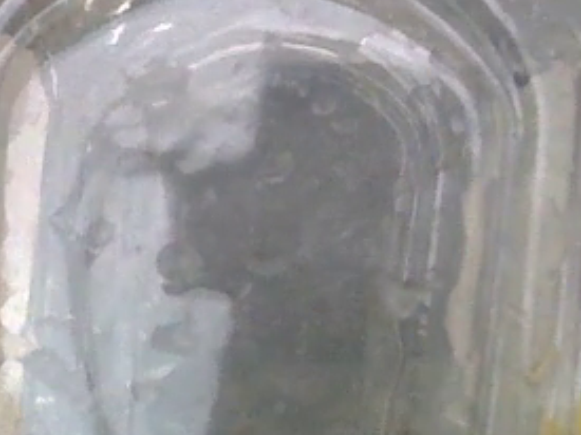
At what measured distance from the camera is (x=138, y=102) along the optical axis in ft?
0.229

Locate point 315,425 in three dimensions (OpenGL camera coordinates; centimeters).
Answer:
(0.2, -1.7, -7.2)

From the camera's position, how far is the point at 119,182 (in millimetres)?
69

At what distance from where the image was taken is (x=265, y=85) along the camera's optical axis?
7.1 centimetres

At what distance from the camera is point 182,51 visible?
0.231 feet

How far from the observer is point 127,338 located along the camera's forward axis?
0.227 feet

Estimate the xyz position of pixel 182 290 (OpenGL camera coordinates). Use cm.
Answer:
(-0.9, -0.6, -7.0)

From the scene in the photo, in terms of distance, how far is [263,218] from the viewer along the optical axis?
0.235ft

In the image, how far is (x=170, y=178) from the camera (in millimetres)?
70

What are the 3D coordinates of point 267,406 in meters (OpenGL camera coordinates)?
(-0.002, -0.016, -0.071)

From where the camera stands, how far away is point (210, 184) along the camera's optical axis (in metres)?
0.071

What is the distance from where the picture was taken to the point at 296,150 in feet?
0.236
